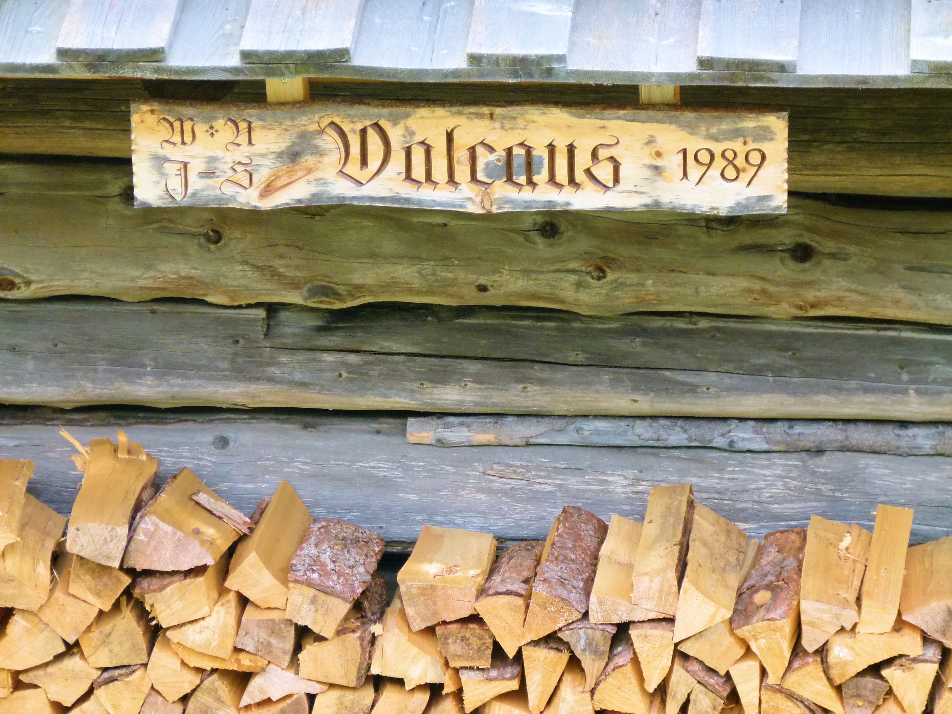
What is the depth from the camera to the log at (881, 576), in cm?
930.7
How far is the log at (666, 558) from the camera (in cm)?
904.4
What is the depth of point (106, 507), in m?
9.05
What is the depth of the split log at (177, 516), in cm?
945.3
